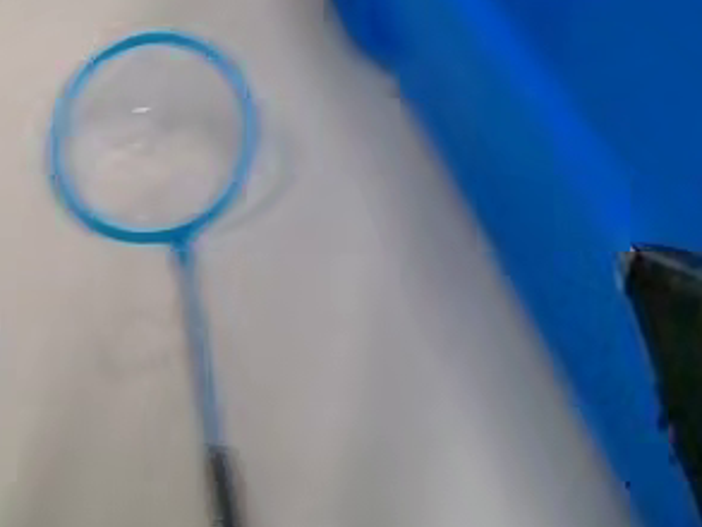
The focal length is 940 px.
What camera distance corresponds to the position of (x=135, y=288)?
282mm

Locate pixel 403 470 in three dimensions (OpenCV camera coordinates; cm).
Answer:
(1.3, 5.3, 24.6)

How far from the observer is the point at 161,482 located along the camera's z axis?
0.246 meters

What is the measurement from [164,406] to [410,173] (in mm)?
108

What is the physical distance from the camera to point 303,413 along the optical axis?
257mm

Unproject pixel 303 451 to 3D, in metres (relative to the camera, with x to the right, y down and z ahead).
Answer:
(-0.013, 0.049, 0.250)

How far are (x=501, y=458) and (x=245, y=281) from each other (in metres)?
0.090

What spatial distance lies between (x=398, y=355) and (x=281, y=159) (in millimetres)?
81

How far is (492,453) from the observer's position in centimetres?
24.8

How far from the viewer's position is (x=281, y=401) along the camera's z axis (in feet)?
0.851

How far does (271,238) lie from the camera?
0.954 ft

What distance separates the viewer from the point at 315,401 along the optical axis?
0.258 meters

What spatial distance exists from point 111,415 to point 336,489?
0.066 m

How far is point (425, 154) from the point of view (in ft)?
1.007

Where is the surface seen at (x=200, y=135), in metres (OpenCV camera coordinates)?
(-0.051, -0.043, 0.313)

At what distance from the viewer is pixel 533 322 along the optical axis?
0.268m

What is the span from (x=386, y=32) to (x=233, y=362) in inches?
5.02

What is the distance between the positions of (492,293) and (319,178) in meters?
0.068
